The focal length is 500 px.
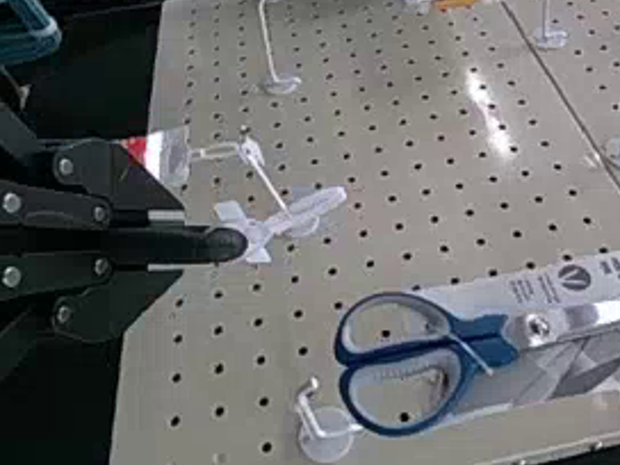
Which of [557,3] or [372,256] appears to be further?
[557,3]

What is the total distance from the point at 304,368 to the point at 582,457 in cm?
18.6

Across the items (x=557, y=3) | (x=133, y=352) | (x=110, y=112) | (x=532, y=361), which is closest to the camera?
(x=532, y=361)

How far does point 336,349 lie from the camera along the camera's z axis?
0.25 m

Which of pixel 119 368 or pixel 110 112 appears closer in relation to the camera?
pixel 119 368

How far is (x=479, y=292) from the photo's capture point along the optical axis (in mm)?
258

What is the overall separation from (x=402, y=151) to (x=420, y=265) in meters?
0.12

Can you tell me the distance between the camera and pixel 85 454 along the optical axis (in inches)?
13.15

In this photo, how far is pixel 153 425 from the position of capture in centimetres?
33.6

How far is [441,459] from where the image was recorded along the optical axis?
28.6 centimetres

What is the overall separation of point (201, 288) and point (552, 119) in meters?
0.34

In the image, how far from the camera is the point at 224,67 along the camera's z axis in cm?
55.1

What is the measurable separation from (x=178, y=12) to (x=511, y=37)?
1.302ft

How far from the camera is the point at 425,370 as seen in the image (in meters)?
0.24

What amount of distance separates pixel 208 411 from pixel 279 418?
4.8 centimetres

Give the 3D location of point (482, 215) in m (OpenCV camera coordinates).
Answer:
(0.138, -0.014, 0.382)

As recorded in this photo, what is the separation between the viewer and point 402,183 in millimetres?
415

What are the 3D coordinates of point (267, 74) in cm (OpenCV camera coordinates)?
(-4.1, -16.6, 53.2)

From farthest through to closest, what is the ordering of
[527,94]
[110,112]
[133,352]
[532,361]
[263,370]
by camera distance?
1. [110,112]
2. [527,94]
3. [133,352]
4. [263,370]
5. [532,361]

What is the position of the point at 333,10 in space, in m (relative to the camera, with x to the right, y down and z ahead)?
(0.030, -0.262, 0.585)

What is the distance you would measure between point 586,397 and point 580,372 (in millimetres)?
91

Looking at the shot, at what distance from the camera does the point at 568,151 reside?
40.3 centimetres

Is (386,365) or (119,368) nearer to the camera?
(386,365)
